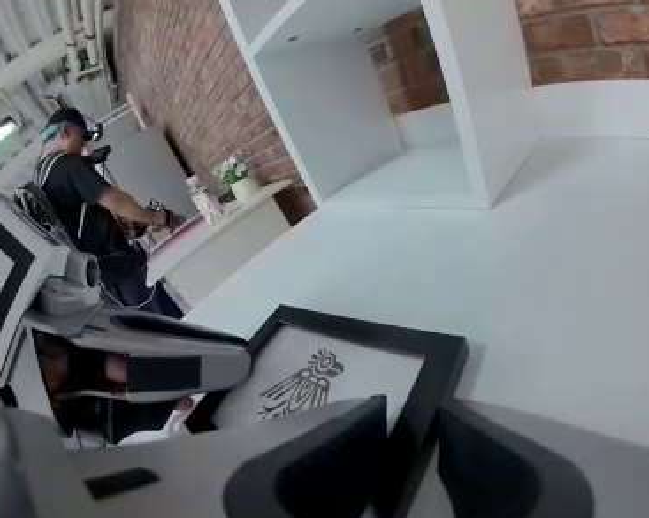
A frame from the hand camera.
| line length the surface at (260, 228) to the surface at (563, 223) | 96 centimetres |
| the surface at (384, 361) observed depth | 13 centimetres |
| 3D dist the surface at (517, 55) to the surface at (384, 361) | 37 centimetres |
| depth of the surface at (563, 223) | 15 centimetres |
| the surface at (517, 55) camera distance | 22 centimetres |
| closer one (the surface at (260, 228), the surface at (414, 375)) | the surface at (414, 375) |
